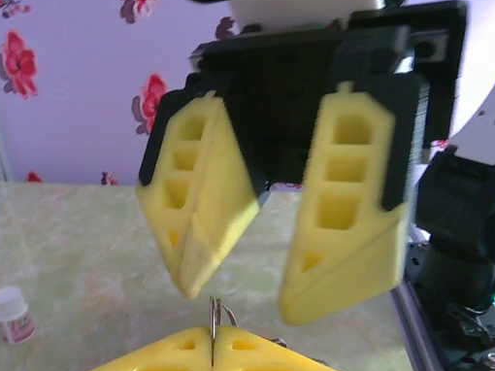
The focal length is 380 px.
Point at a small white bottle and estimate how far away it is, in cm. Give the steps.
Pixel: (13, 317)
Edges: (3, 289), (22, 341)
Apparent size = sqrt((22 - 3)^2 + (341 - 289)^2) = 55 px
Real size ≈ 5.5 cm
Depth = focal length * real size / apparent size = 380 * 5.5 / 55 = 38.0 cm
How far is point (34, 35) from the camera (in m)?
0.688
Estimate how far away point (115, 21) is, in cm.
65.2
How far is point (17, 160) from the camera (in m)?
0.808
